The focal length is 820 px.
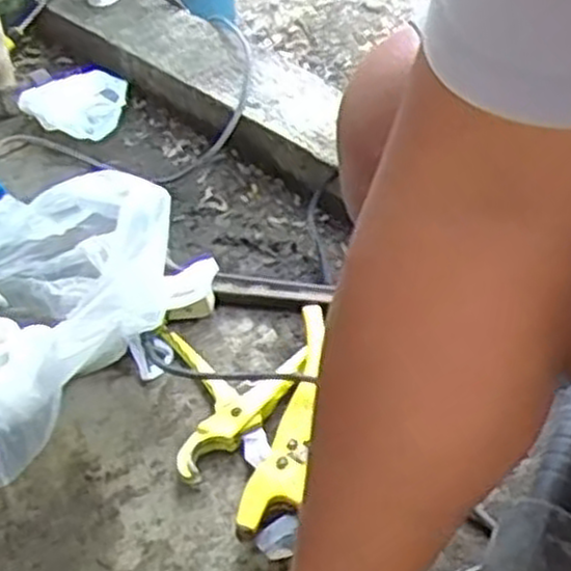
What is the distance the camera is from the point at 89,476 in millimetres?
687

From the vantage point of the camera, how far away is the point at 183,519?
0.650 m

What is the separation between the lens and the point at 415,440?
327 millimetres

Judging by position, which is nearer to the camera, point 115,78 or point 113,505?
point 113,505

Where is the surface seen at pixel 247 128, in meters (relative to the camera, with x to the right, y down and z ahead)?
(-0.044, -0.181, 0.944)

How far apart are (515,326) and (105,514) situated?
0.454m

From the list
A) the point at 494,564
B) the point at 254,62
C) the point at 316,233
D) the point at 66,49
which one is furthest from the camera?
the point at 66,49

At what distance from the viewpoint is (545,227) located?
0.287 meters

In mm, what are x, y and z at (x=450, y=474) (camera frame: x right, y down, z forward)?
(67, 77, 336)

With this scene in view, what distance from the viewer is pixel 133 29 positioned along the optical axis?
1.097m

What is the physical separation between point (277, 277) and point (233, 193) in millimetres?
156

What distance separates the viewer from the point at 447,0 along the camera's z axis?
0.267 metres

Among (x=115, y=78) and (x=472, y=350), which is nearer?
(x=472, y=350)

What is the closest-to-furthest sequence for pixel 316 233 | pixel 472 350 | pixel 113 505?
pixel 472 350 → pixel 113 505 → pixel 316 233

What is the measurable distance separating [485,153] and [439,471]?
133mm

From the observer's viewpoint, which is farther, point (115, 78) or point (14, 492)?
point (115, 78)

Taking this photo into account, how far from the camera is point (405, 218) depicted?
29.9 cm

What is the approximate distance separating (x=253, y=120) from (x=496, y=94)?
27.64 inches

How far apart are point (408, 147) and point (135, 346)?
0.491 m

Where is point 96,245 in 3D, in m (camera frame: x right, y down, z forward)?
(-0.178, -0.038, 0.770)

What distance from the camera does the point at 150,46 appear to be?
1060mm

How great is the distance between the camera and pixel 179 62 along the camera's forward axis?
1.022 metres

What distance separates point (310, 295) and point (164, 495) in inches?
9.01
